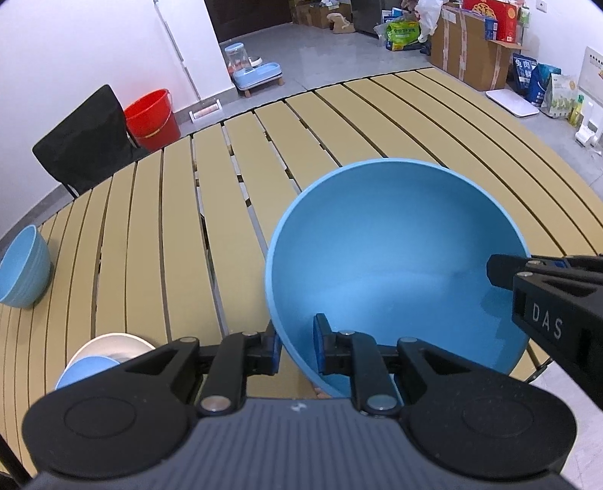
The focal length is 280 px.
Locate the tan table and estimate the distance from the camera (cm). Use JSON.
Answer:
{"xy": [149, 225], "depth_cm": 33.7}

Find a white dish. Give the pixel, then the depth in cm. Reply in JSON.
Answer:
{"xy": [111, 341], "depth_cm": 22.0}

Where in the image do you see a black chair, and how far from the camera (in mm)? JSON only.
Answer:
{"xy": [85, 138], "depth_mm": 717}

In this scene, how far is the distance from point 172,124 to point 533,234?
1.622 m

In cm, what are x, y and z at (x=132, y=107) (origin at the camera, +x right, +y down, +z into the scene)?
(-97.6, -80.4, 129.8)

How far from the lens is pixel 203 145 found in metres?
0.420

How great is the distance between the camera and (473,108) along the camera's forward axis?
37.0 centimetres

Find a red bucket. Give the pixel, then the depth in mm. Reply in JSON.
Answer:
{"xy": [151, 117], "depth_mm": 1206}

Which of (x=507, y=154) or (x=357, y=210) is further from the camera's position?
(x=507, y=154)

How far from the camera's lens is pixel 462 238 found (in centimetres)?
16.6

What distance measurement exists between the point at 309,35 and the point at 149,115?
2049 millimetres

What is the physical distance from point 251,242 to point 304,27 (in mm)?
3460

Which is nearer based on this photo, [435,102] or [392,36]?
[435,102]

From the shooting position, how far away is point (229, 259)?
28.1cm

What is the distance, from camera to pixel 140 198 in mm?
380

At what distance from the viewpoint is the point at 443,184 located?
0.519 feet

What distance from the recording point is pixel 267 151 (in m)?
0.374

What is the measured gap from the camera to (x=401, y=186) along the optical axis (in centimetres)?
16.9

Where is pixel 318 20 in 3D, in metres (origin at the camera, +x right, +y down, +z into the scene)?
(0.183, -2.532, 2.468)

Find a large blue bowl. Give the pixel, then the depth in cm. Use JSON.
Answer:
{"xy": [397, 256], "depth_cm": 18.7}

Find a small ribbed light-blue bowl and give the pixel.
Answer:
[22, 267]

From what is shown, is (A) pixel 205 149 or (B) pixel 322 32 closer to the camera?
(A) pixel 205 149

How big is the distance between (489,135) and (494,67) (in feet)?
4.930
